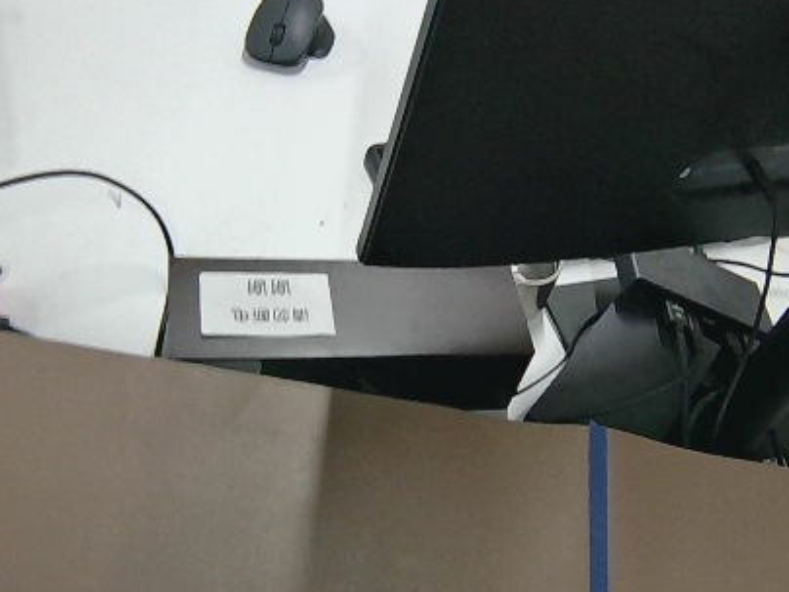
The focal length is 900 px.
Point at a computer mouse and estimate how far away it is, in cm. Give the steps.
Location: (290, 30)
Opposite edges: (252, 18), (332, 37)
Size in the image = sqrt((332 - 252)**2 + (37 - 18)**2) = 82 px
Physical size ~ 7.2 cm
Distance from the camera = focal length * physical size / size in the image = 900 * 7.2 / 82 = 79.0 cm
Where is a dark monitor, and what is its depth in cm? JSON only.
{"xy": [655, 16], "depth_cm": 39.9}
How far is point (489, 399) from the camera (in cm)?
60.8
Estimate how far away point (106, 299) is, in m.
0.613
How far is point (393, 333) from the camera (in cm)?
56.5
